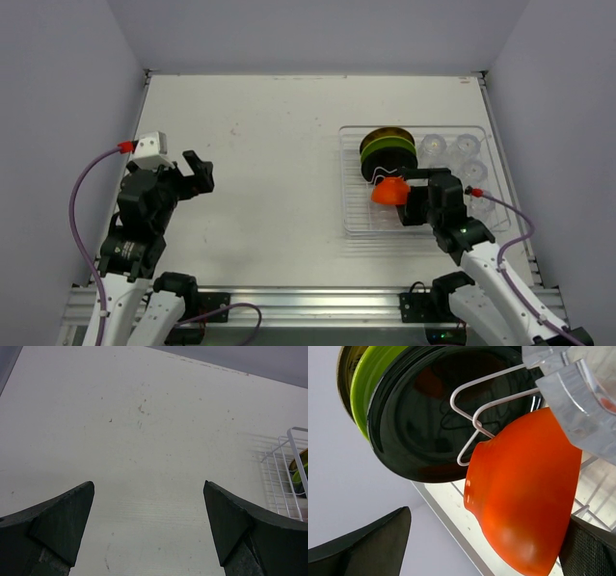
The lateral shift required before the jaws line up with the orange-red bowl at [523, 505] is 2.1 cm right.
